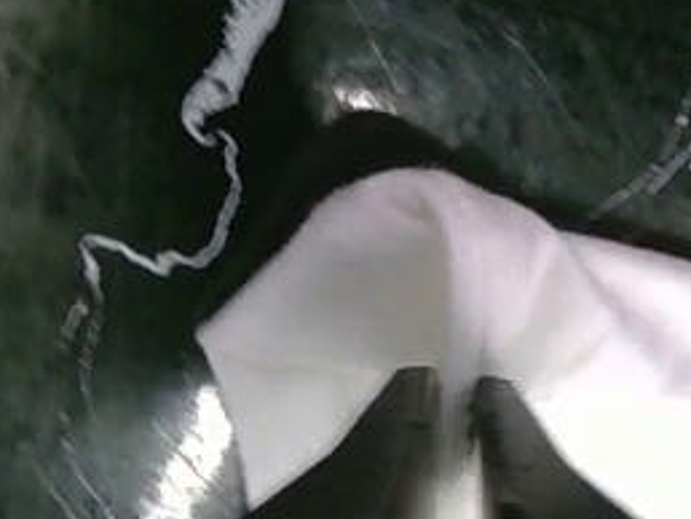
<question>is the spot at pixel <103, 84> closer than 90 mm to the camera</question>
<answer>no</answer>
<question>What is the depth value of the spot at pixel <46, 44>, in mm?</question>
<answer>About 137 mm from the camera.</answer>
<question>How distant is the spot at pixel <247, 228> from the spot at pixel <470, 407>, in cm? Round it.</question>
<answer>approx 4 cm</answer>
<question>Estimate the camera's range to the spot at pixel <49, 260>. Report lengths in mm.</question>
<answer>Close to 147 mm.</answer>
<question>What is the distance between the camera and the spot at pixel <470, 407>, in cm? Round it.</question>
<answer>The depth is 15 cm.</answer>
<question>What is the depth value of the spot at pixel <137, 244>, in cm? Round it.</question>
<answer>15 cm or so.</answer>
